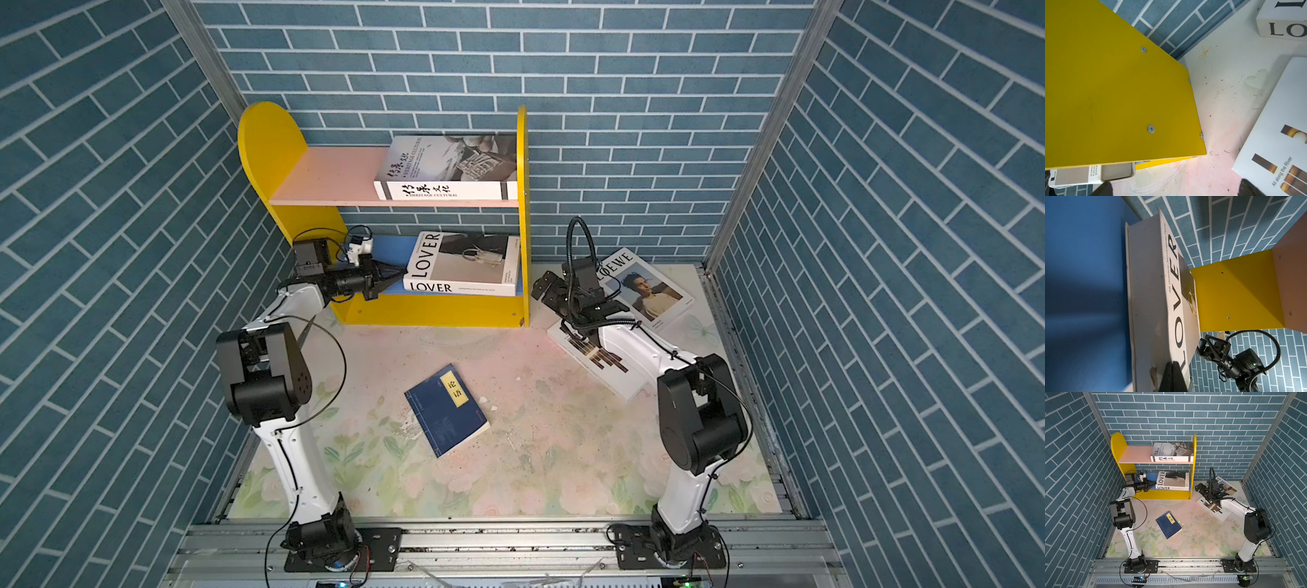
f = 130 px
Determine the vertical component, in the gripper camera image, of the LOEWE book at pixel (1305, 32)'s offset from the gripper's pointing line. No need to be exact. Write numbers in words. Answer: Up: four inches
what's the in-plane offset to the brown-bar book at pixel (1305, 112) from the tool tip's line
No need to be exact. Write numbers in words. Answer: Right: six inches, up: one inch
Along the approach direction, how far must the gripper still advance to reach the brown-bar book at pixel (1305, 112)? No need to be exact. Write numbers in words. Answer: Three inches
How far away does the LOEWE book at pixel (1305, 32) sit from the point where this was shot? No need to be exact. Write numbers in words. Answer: Seven inches
